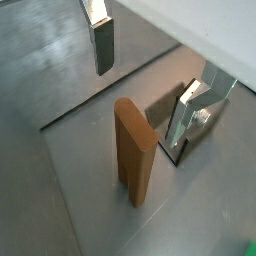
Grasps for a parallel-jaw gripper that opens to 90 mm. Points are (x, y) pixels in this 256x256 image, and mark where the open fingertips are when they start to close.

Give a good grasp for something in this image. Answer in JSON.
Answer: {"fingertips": [[103, 143], [162, 137]]}

